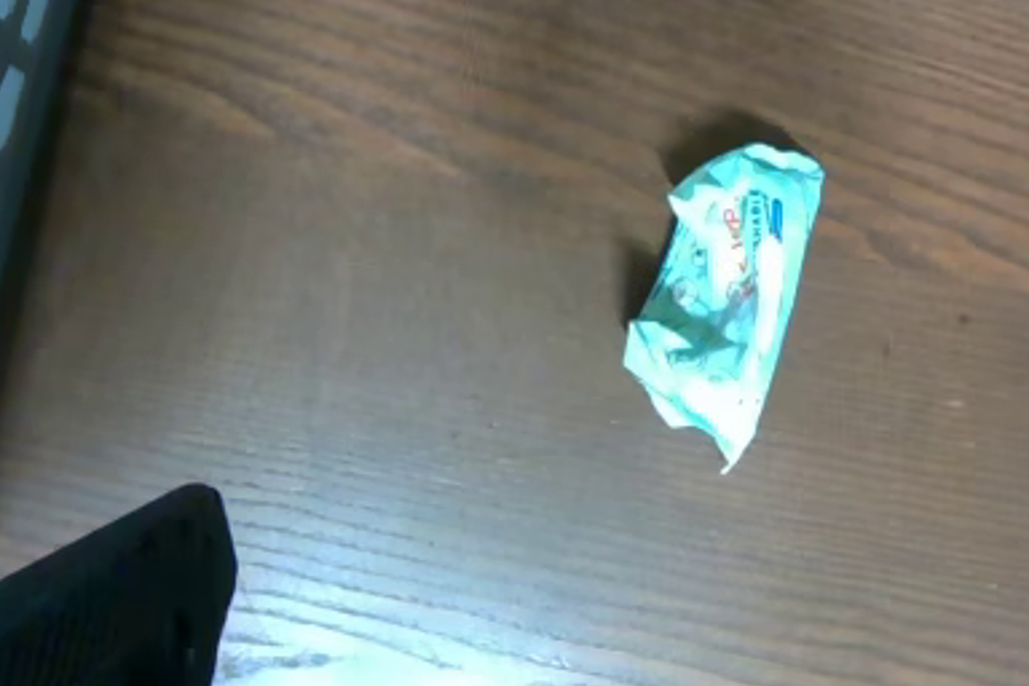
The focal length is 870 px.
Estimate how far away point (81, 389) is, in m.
0.312
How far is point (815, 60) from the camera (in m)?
0.378
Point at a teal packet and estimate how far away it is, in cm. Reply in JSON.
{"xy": [730, 296], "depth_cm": 32.4}
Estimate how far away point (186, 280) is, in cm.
32.3
